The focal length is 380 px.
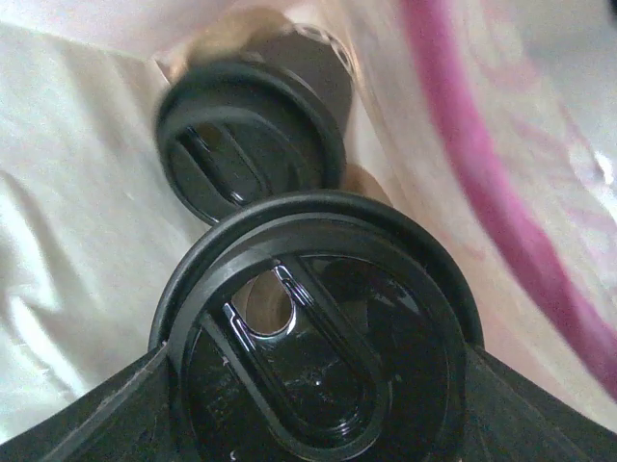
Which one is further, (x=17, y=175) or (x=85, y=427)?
(x=17, y=175)

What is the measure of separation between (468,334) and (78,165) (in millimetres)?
256

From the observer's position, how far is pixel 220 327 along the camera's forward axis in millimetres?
86

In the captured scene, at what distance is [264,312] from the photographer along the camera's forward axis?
0.091 meters

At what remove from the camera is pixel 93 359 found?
25.2 cm

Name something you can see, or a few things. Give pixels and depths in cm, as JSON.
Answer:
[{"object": "black-lidded cup", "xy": [308, 289], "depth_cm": 8.7}]

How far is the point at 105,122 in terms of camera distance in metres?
0.256

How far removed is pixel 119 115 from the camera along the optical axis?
26.0 centimetres

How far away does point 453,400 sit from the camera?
0.085 m

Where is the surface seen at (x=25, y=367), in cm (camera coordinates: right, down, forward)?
(-17.6, 8.5, 23.5)

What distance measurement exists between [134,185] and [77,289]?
7.9cm

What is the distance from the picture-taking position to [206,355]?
0.289 ft

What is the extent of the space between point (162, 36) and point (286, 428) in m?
0.282

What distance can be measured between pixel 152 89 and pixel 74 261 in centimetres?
13.2

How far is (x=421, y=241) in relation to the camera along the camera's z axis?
9.5 cm

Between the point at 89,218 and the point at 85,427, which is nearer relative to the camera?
the point at 85,427

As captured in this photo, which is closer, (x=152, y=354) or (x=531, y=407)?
(x=531, y=407)

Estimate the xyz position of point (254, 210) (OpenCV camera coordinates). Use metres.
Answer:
(-0.013, -0.006, 0.096)
